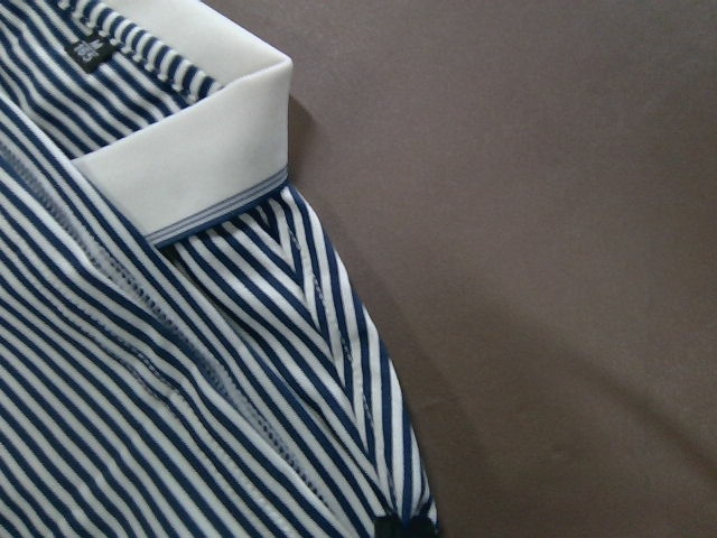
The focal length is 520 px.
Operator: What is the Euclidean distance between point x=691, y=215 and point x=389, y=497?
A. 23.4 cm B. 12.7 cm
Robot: B
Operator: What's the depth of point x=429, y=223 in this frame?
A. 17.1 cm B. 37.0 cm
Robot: A
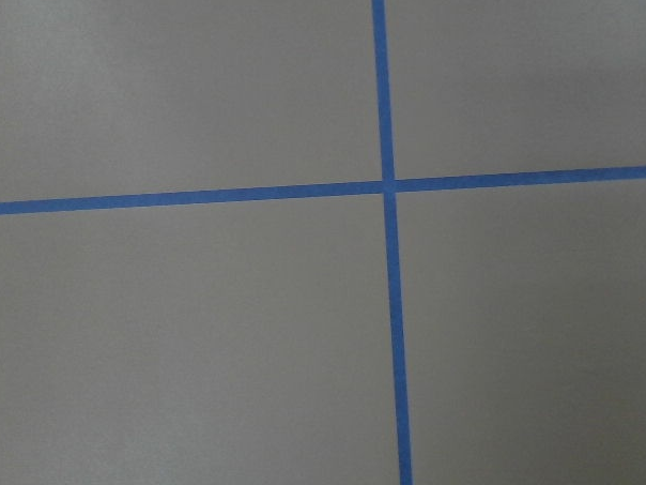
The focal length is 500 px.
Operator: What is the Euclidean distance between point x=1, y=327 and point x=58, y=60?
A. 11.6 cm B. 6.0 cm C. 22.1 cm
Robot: C
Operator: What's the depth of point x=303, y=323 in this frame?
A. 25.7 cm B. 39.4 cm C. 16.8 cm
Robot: B
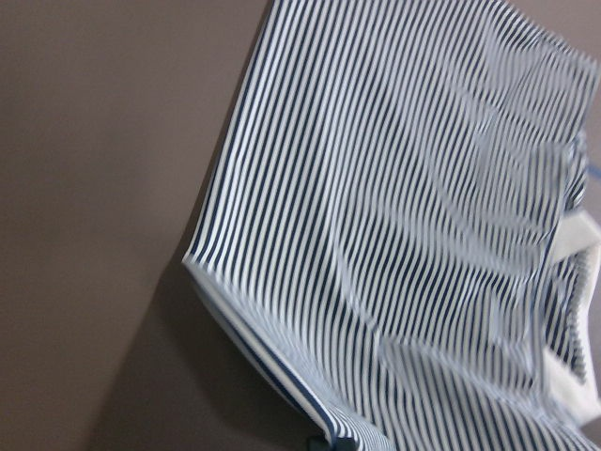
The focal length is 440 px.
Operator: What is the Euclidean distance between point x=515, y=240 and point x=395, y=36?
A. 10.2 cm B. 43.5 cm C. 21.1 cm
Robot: C
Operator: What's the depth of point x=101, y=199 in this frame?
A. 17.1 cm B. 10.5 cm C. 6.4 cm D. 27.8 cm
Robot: D
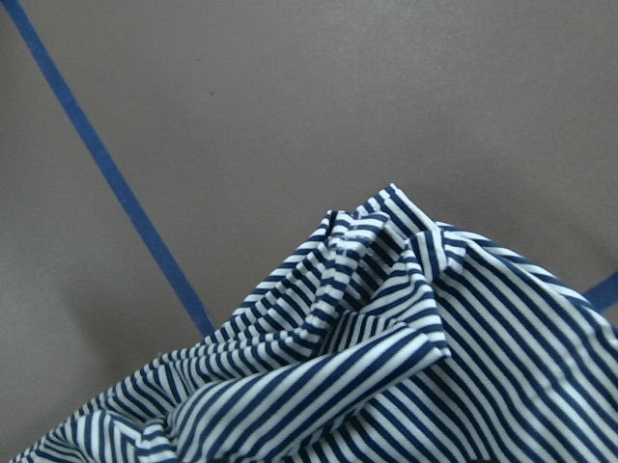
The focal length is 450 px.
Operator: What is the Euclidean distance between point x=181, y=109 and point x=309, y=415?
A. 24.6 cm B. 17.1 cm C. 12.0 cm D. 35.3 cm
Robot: B
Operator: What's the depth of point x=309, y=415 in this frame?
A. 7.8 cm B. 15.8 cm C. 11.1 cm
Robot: B
